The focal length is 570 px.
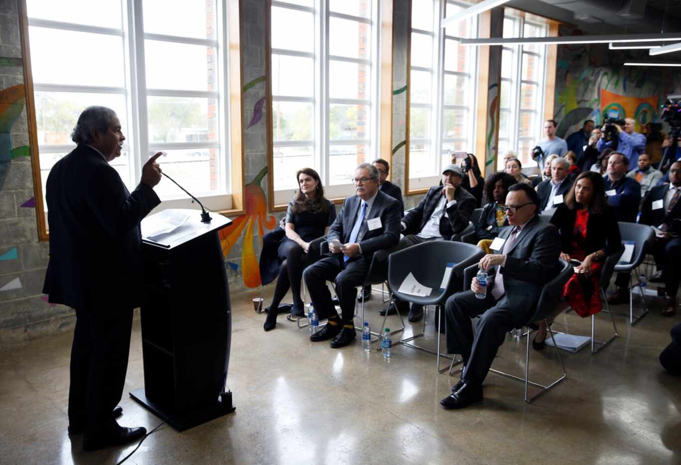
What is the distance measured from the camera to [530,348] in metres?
4.50

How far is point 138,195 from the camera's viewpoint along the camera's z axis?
278 cm

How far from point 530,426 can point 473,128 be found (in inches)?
279

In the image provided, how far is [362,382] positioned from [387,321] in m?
1.33

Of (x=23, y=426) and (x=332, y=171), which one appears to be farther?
(x=332, y=171)

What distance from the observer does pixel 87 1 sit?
195 inches

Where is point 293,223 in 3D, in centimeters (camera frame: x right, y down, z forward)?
(-43, -8, 521)

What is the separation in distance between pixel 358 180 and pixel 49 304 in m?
2.76

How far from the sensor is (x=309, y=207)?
16.9 feet

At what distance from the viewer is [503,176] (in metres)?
5.11

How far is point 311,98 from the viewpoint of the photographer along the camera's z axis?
6875mm

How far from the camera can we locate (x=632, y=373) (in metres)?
4.00

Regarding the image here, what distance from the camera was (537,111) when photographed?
36.6 ft

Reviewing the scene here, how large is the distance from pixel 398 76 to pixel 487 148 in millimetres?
2650

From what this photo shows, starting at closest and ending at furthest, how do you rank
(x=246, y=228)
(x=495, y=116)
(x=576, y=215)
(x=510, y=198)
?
(x=510, y=198), (x=576, y=215), (x=246, y=228), (x=495, y=116)

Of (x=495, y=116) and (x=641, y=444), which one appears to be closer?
(x=641, y=444)

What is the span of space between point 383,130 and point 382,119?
15cm

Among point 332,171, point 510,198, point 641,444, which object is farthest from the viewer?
point 332,171

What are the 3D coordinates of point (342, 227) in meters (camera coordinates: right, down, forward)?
(0.02, -0.05, 4.91)

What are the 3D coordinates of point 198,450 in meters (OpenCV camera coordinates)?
(-0.74, 1.14, 2.96)

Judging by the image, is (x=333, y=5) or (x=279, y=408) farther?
(x=333, y=5)

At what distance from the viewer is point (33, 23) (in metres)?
4.66

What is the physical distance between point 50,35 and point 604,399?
16.7 feet
